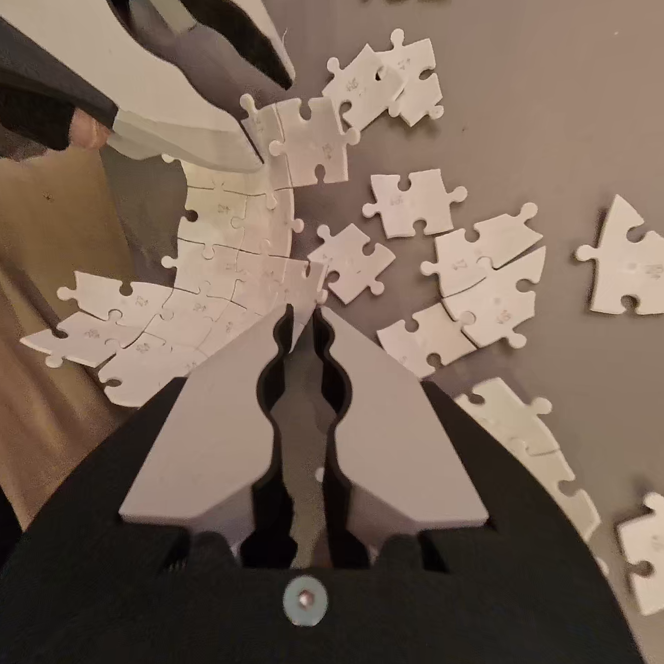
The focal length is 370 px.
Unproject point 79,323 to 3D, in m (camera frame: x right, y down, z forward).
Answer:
(-0.110, -0.004, 0.152)

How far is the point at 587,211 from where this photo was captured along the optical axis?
147mm

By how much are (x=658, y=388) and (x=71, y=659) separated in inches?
6.79

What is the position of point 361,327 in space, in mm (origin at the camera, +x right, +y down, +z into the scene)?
(12, -2, 162)

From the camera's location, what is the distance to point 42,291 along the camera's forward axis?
0.681ft

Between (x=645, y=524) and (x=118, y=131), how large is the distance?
0.22m

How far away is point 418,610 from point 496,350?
0.381 ft

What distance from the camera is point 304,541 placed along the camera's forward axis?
0.518 feet

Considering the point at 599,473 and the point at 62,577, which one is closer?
the point at 62,577

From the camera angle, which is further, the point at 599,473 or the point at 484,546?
the point at 599,473

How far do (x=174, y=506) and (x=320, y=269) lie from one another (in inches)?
4.20

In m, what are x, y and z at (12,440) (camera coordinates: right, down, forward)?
(-0.185, 0.062, 0.197)

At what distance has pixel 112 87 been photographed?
0.371 feet

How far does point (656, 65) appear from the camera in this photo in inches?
5.76

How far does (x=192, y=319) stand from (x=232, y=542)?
11.4 cm

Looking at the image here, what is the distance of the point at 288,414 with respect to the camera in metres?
0.17

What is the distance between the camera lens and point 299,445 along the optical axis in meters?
0.16

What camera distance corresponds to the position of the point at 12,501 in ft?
0.62

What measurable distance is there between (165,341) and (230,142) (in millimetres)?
85

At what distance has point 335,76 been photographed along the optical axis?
0.562ft
